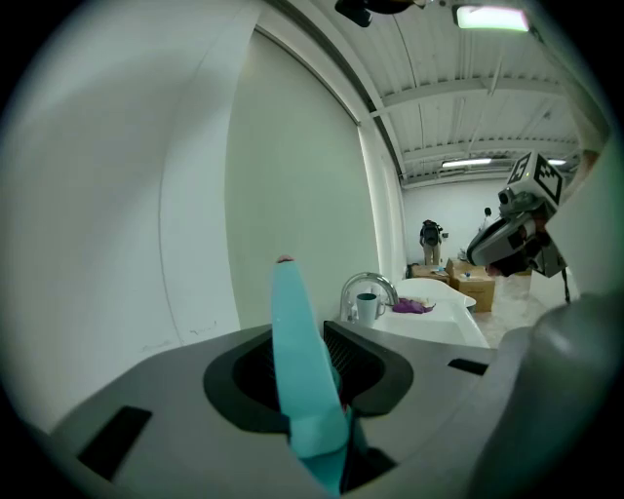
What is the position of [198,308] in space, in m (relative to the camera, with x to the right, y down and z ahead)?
(-0.171, 0.089, 0.185)

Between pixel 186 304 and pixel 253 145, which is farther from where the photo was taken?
pixel 253 145

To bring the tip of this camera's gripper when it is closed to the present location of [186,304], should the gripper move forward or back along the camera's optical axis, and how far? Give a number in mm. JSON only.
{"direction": "forward", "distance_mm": 63}

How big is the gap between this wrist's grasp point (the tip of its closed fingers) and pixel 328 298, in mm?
604

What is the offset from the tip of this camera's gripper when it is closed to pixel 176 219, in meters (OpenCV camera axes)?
(-0.205, -0.099, 0.061)

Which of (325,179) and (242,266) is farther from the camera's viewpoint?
(325,179)

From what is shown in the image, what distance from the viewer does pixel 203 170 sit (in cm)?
20.0

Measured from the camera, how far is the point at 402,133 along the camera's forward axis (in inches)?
70.58

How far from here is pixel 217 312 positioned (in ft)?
0.679

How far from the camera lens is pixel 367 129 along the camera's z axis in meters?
1.323

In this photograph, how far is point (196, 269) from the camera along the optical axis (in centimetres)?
19.0

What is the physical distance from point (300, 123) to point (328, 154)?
0.804 ft

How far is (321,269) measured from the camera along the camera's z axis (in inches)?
25.63

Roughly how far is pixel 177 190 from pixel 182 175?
0.027 metres

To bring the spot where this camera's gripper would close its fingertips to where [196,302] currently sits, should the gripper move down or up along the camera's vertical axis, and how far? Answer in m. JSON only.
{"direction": "down", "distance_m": 0.026}

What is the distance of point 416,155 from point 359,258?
292.9 centimetres

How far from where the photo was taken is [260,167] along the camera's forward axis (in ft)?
1.407

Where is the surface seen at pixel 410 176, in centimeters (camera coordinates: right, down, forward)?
(272.2, -199.2, 328.2)

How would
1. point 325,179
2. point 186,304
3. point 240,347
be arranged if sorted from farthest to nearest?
1. point 325,179
2. point 186,304
3. point 240,347

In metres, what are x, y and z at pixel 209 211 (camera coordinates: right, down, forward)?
(-0.165, -0.063, 0.209)

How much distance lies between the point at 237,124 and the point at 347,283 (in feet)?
1.954

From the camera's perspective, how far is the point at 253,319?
1.270 feet

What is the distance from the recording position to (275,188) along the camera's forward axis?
47.6 centimetres

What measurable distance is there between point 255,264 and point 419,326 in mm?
648

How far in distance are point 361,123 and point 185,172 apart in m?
1.921

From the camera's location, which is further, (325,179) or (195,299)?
(325,179)

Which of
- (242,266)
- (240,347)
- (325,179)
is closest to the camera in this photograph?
(240,347)
